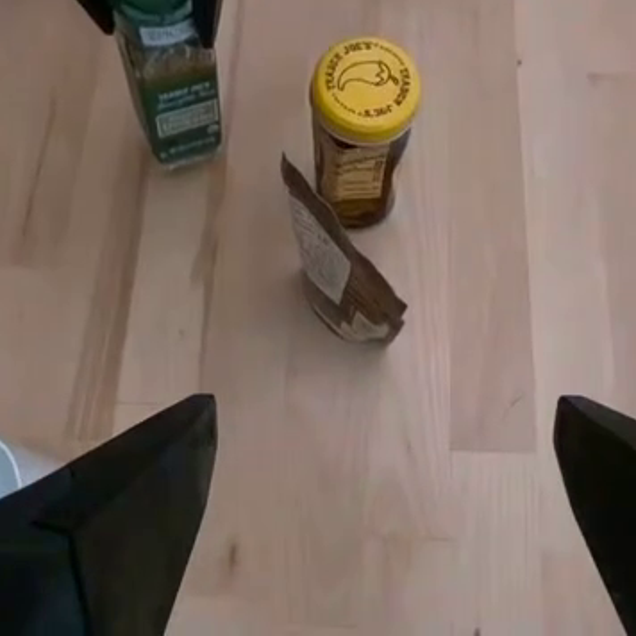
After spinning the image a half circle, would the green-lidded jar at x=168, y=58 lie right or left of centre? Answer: right
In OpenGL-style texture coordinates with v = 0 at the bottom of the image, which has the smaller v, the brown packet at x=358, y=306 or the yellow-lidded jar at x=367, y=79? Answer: the brown packet
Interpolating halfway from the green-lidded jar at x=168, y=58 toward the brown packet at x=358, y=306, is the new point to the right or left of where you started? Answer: right
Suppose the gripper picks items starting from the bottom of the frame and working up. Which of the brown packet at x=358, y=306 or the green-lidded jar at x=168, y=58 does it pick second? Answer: the green-lidded jar
